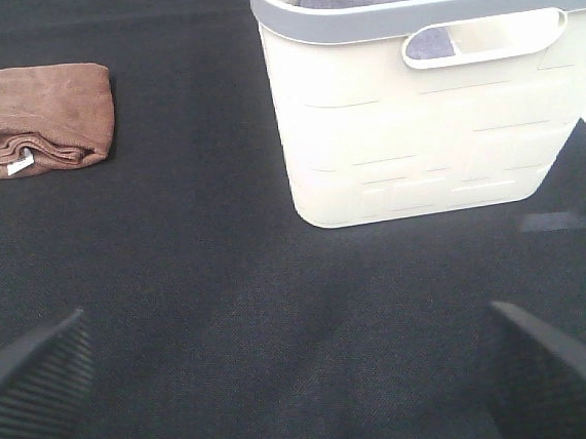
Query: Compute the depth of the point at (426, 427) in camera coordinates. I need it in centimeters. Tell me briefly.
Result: The point at (426, 427) has a depth from the camera of 34.6 centimeters.
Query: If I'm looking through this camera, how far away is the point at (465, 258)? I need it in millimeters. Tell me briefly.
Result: The camera sees the point at (465, 258) at a depth of 425 millimeters.
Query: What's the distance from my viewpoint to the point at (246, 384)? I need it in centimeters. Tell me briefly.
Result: Seen from the camera, the point at (246, 384) lies at a depth of 36.6 centimeters.
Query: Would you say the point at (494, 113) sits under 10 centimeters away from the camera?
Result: no
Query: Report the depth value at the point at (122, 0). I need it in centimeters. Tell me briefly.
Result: The distance from the camera to the point at (122, 0) is 69.4 centimeters.
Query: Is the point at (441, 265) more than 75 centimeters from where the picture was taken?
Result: no
